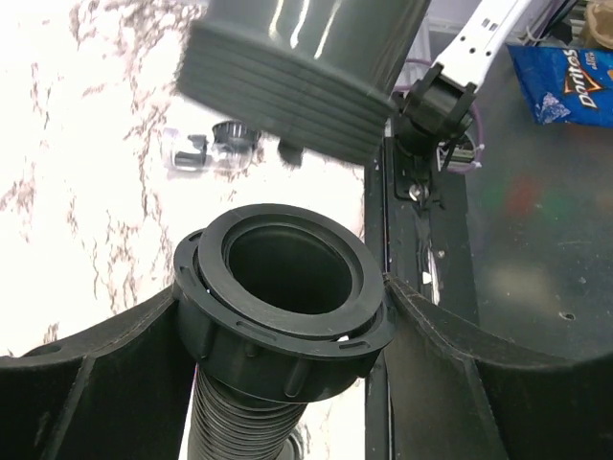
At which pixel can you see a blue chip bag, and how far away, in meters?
(560, 80), 0.643 meters

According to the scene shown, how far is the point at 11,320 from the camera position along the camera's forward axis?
1.445ft

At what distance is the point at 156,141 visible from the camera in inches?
21.60

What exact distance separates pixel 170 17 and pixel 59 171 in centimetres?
32.9

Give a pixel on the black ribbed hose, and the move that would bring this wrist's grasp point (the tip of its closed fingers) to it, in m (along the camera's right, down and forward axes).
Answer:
[288,288], offset (-0.001, 0.001, -0.011)

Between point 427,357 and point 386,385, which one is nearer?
point 427,357

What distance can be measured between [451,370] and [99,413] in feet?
0.212

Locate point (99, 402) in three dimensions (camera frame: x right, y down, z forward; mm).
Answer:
(-38, 31, 68)

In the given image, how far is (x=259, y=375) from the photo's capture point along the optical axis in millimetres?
89

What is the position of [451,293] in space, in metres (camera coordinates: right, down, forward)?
(0.197, 0.082, 0.518)

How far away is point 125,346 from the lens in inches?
3.11

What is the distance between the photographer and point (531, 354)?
7.2 centimetres

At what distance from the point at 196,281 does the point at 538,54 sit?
79.9 cm

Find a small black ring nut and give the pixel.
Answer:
(232, 137)

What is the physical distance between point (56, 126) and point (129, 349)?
1.941 ft

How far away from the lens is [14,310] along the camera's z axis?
1.458 ft

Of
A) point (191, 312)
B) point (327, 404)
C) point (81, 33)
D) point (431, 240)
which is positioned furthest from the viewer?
point (81, 33)

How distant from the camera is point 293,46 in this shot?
2.82 inches

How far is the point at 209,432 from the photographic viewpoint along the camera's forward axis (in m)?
0.120

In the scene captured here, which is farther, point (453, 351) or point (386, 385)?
point (386, 385)
